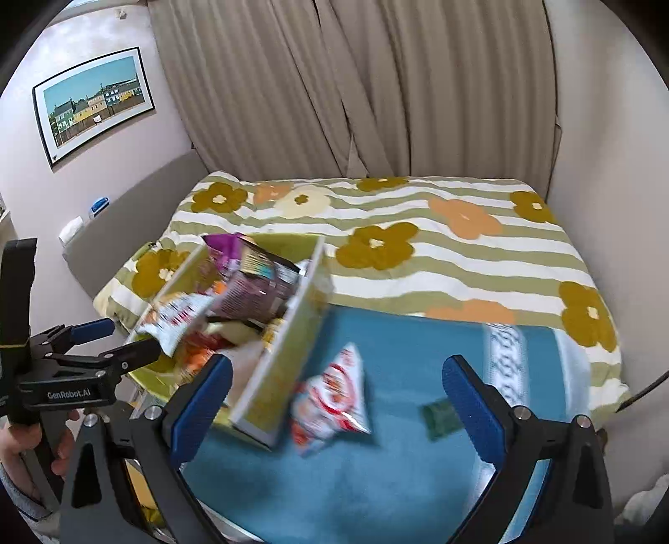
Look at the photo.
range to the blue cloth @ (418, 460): 249 mm.
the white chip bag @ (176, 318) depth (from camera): 307 mm.
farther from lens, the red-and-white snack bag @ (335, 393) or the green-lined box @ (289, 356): The green-lined box.
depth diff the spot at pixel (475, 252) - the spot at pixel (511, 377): 442 mm.
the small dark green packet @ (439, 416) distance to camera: 280 mm.
